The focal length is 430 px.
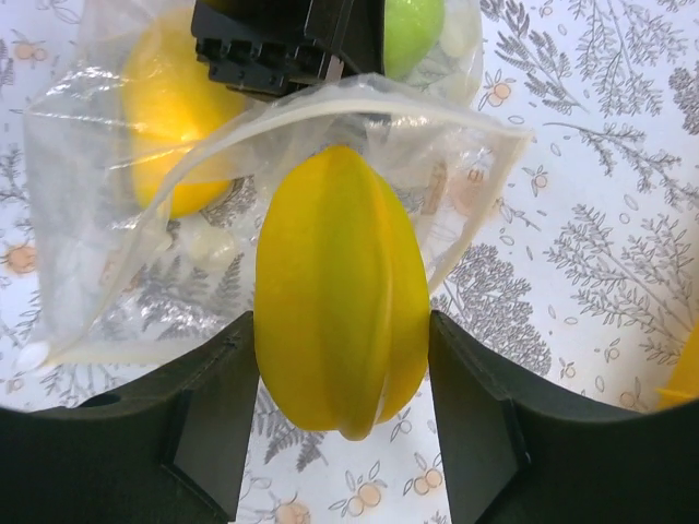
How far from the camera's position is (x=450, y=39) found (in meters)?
0.279

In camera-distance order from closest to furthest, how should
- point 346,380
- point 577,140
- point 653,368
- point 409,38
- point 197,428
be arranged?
point 197,428 → point 346,380 → point 409,38 → point 653,368 → point 577,140

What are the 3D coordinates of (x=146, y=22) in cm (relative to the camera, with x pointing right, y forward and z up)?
(-13.5, 28.2, 16.2)

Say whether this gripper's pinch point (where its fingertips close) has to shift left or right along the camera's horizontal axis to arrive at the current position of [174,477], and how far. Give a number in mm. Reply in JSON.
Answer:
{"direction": "left", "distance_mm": 28}

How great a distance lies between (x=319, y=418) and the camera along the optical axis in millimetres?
128

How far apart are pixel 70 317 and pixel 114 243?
0.050 meters

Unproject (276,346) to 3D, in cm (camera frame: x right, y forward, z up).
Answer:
(-2.1, 12.6, -2.3)

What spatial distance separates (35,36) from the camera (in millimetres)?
281

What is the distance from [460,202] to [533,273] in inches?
2.39

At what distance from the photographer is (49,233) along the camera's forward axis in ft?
0.848

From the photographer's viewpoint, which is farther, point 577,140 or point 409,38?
point 577,140

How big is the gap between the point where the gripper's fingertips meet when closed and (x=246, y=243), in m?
0.129

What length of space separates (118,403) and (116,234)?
0.212 m

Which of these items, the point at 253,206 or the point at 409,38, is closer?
the point at 409,38

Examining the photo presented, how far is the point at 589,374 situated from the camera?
0.805ft

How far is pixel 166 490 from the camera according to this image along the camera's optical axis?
0.069 metres

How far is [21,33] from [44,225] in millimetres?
135

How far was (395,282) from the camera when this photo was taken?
0.397ft

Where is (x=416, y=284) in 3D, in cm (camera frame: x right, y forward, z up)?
(2.0, 13.2, -0.5)

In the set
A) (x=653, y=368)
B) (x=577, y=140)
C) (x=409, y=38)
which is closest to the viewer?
(x=409, y=38)

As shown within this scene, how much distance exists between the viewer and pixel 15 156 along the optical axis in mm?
268

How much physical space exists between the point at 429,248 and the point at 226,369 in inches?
6.96

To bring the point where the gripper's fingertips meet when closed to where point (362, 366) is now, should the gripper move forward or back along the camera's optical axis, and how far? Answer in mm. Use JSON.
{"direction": "back", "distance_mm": 34}

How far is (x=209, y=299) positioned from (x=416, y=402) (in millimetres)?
134

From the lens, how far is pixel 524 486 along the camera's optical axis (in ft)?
0.215

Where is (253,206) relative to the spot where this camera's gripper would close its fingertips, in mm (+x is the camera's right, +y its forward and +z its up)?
(-57, 112, 56)

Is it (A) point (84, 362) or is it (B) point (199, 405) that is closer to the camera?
(B) point (199, 405)
